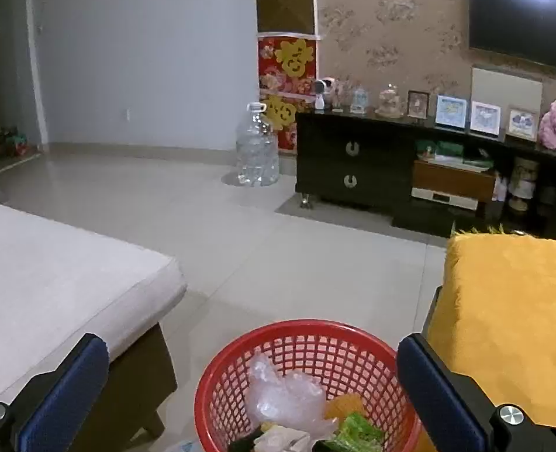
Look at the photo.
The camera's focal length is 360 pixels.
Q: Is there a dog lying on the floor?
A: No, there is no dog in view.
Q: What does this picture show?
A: A room with a pale tiled floor, where a red basket holding plastic bags and other items sits in front of a gripper, with a dark cabinet displaying framed pictures in the background.
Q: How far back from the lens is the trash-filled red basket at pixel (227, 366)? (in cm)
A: Roughly 34 cm from the viewpoint.
